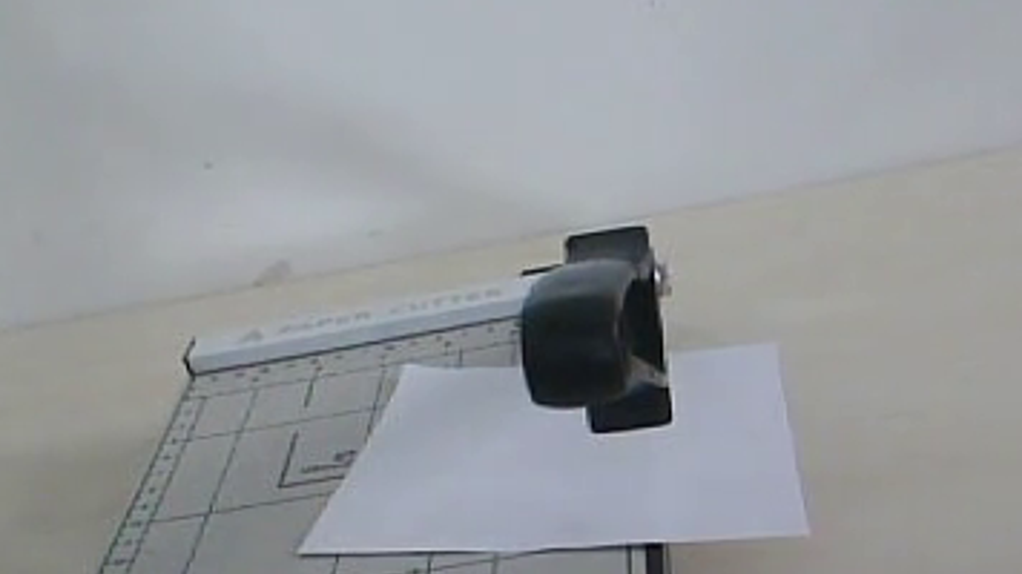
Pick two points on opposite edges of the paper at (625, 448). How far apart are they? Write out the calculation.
Physical size ~ 14.5 cm
Edge pixels: (355, 465), (790, 439)
Apparent size = sqrt((790 - 355)**2 + (465 - 439)**2) = 436 px
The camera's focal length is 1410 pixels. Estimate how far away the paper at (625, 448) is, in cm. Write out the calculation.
Depth = focal length * physical size / apparent size = 1410 * 14.5 / 436 = 46.9 cm
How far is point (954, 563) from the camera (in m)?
0.42
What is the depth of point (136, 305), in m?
0.73
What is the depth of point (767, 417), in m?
0.44
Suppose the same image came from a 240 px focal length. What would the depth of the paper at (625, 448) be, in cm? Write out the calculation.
Depth = focal length * physical size / apparent size = 240 * 14.5 / 436 = 8.0 cm
